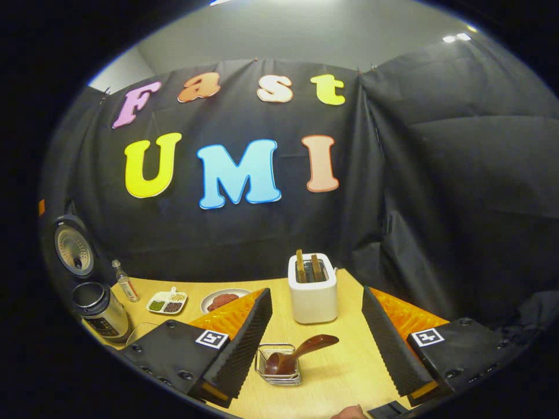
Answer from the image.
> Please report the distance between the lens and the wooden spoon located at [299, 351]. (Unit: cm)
19.8 cm
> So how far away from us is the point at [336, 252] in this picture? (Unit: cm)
84.9 cm
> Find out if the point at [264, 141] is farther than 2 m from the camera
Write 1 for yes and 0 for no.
0
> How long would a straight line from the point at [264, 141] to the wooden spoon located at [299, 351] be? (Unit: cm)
82.6 cm
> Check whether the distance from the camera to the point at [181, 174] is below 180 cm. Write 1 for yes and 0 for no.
1
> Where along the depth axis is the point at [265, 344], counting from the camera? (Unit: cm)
34.8 cm
